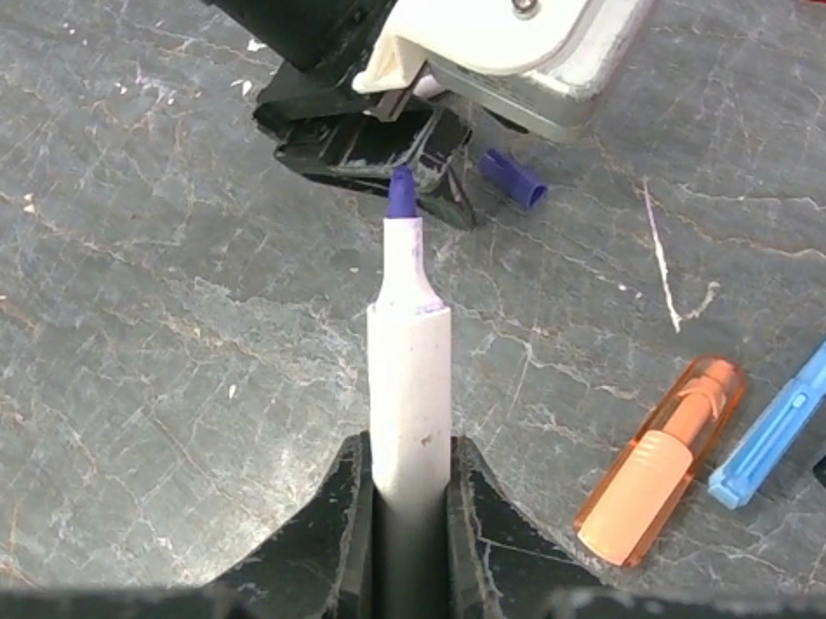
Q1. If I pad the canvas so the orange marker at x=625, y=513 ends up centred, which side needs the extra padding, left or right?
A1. right

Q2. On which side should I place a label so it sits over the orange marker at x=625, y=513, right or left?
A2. right

